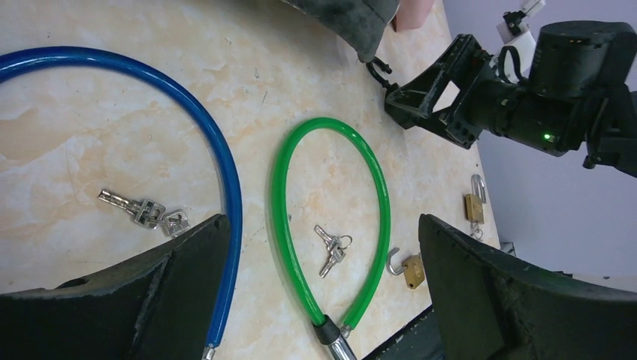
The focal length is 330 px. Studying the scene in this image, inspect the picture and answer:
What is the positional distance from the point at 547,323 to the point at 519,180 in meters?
0.815

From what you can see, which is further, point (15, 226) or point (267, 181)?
point (267, 181)

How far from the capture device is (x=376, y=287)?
37.2 cm

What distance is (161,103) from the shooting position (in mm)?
246

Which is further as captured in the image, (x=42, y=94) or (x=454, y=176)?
(x=454, y=176)

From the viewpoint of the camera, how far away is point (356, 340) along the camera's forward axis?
347 mm

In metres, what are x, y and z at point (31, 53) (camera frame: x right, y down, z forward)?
(-0.173, -0.075, 0.190)

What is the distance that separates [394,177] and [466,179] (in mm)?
270

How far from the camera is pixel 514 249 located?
2.554 feet

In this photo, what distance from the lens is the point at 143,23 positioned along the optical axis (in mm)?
247

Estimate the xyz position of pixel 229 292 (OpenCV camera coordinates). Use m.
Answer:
(-0.071, 0.085, 0.242)

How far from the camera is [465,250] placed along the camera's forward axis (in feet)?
0.328

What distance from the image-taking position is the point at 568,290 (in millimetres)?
65

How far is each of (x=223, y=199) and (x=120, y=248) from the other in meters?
0.082

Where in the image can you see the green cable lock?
[282, 202]

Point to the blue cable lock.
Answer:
[225, 172]

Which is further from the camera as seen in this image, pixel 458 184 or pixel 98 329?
pixel 458 184

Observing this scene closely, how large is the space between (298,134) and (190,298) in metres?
0.241

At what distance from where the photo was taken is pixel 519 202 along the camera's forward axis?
765 millimetres
